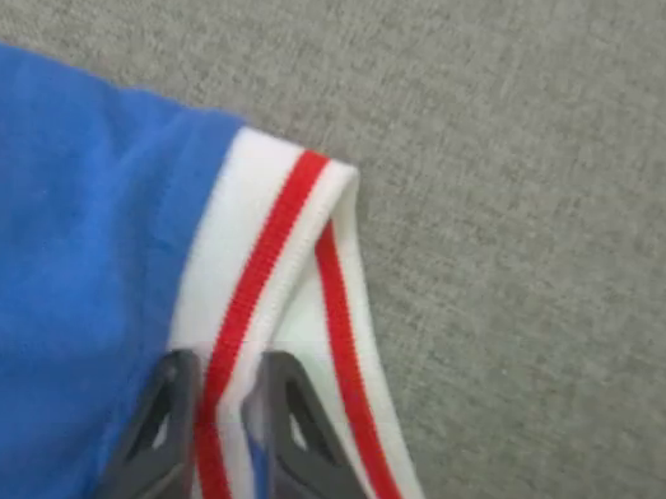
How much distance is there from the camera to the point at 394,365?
0.12 metres

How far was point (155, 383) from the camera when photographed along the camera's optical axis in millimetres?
86

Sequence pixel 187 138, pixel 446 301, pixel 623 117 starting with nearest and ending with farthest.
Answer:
pixel 187 138 → pixel 446 301 → pixel 623 117

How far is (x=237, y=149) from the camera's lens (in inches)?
4.01

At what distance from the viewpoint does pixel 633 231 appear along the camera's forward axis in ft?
0.47

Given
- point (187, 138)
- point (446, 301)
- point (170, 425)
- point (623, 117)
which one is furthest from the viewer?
point (623, 117)

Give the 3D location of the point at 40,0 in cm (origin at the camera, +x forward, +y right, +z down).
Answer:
(11.2, -5.4, -4.6)

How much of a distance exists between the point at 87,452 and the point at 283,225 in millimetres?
45

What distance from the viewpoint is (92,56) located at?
11.3 centimetres

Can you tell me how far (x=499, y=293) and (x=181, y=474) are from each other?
0.250 ft

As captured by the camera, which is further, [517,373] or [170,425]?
[517,373]

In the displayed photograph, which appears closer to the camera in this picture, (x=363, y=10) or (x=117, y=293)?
(x=117, y=293)

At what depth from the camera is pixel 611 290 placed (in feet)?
0.45

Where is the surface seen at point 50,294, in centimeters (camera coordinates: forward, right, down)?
(8.7, -4.1, 0.6)

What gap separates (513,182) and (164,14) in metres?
0.08

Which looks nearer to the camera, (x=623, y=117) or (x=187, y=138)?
(x=187, y=138)

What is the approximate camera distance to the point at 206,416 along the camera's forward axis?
0.09m

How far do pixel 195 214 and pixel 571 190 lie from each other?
0.08 meters

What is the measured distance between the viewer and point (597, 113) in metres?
0.15

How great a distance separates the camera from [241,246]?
0.324ft

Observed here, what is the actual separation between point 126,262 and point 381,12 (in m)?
0.08

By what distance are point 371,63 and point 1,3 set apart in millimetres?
71

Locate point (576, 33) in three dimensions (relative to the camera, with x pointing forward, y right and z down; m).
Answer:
(0.151, 0.052, -0.047)
